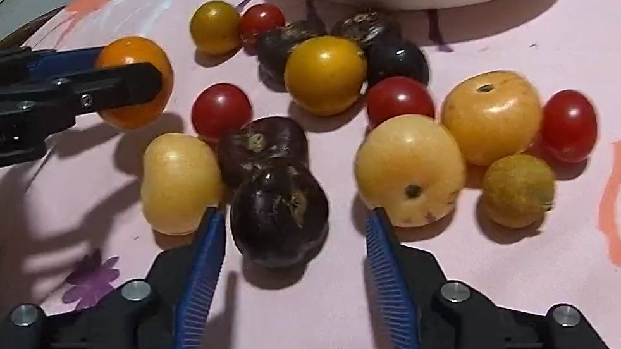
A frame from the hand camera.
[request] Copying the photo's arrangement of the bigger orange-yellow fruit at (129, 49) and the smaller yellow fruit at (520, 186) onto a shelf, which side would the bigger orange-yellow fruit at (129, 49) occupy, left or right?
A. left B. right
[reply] A
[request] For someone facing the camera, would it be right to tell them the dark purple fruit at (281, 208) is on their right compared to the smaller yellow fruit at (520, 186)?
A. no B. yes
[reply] B
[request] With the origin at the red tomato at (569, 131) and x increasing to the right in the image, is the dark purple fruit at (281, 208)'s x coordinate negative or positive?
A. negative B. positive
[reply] A
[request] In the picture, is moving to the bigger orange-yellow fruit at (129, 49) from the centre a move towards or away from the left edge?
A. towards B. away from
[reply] A
